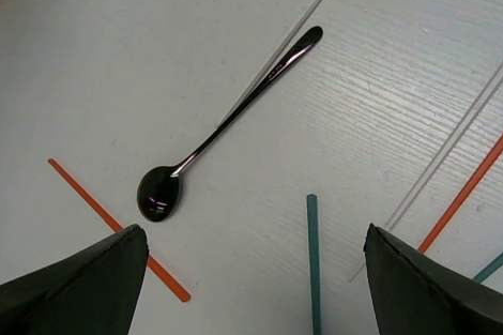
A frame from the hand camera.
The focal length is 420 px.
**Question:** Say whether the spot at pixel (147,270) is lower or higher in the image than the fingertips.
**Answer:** lower

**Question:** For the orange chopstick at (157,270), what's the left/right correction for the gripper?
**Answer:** 9.1 cm to the left

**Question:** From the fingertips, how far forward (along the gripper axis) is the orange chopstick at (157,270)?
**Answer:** 8.7 cm

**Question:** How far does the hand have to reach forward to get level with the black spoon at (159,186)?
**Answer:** 13.5 cm

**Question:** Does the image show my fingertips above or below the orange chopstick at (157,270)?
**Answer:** above

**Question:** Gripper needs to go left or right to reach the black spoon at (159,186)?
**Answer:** left

